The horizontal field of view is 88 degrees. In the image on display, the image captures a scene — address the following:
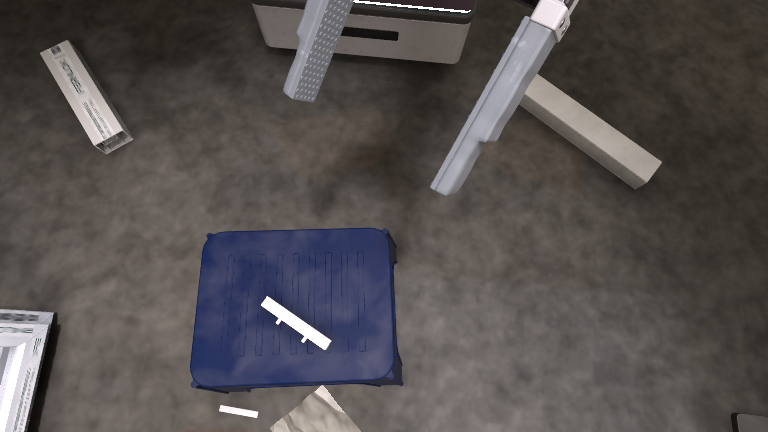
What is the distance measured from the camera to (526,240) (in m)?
0.721

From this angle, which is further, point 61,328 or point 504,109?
point 61,328

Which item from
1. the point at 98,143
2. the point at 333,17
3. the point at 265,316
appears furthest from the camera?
the point at 98,143

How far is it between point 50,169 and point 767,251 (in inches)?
52.47

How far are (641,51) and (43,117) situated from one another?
1.236 metres

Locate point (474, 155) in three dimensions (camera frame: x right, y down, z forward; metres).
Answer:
(0.051, -0.034, 0.221)

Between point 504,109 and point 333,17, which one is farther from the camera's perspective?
point 333,17

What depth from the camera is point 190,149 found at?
0.756m

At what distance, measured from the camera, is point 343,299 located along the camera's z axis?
481mm

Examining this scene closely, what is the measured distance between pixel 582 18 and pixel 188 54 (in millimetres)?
860

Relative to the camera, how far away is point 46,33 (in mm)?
828

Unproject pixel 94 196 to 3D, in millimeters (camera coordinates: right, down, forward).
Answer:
(-526, -35, 720)

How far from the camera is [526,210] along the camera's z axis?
74.0 cm

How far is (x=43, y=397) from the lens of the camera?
2.020ft

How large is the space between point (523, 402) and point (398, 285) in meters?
0.272

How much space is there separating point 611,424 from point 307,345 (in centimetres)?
51.4

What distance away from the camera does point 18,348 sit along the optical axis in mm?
572

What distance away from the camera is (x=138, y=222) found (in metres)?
0.708

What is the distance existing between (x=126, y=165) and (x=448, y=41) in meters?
0.644

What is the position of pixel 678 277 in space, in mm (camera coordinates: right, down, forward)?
(527, 110, 709)

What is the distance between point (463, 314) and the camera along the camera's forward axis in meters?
0.676

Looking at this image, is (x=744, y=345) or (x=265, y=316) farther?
(x=744, y=345)

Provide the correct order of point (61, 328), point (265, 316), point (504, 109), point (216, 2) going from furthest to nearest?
point (216, 2)
point (61, 328)
point (265, 316)
point (504, 109)
